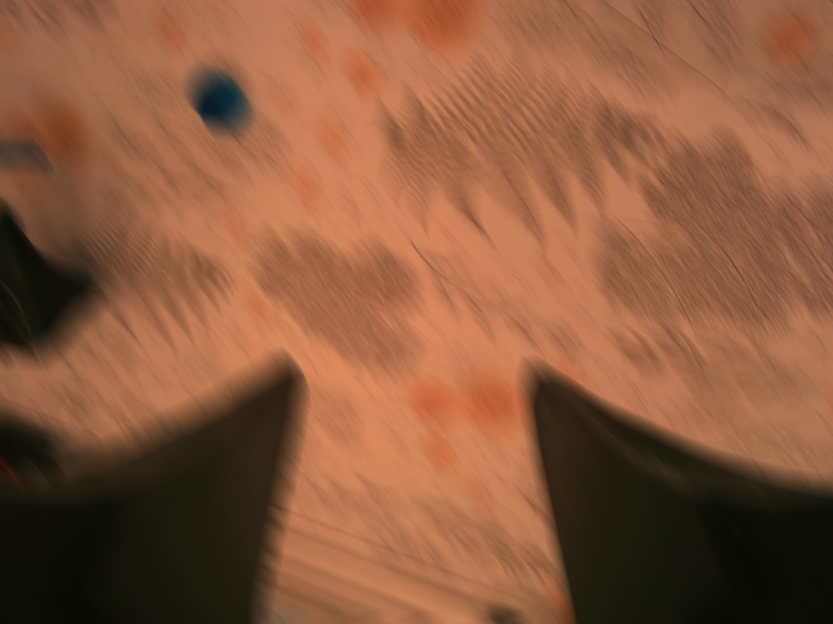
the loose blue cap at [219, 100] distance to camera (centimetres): 33.0
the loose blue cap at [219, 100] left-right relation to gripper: left
